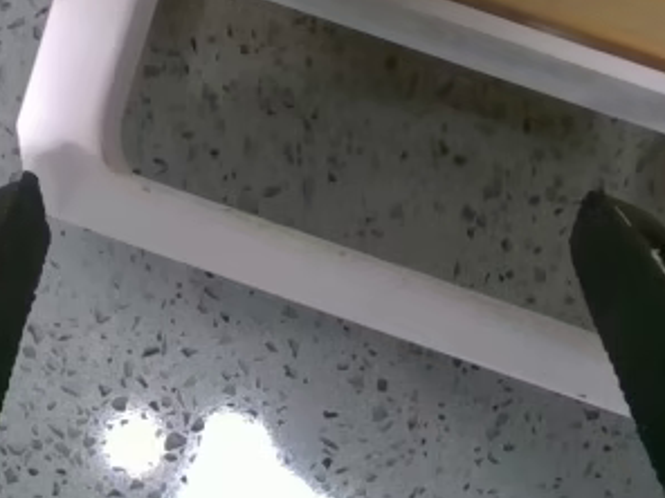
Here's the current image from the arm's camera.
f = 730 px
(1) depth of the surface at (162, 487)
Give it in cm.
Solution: The z-distance from the camera to the surface at (162, 487) is 17.7 centimeters.
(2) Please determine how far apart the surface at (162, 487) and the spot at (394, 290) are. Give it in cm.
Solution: The real-world distance between the surface at (162, 487) and the spot at (394, 290) is approximately 8.6 centimeters.
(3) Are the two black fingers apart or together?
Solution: Apart
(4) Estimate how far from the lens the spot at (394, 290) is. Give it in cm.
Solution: The distance from the camera to the spot at (394, 290) is 13.3 centimeters.
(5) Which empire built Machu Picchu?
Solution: The Inca Empire built Machu Picchu.
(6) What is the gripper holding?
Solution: Nothing
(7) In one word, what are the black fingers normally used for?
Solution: Gripping
